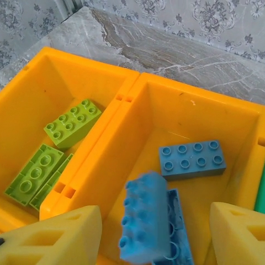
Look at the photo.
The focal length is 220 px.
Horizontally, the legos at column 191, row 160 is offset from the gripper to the right.
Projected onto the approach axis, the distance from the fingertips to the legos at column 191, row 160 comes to 112 mm.
